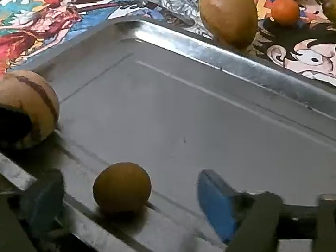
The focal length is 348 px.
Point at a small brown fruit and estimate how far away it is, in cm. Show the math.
Position in the image: (121, 188)
Opposite edges: (93, 189), (151, 186)
Apparent size = sqrt((151 - 93)^2 + (189 - 186)^2) = 58 px
True size ≈ 3.0 cm
Depth = focal length * true size / apparent size = 348 * 3.0 / 58 = 18.0 cm
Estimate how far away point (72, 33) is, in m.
0.336
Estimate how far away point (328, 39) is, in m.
0.326
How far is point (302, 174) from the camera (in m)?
0.199
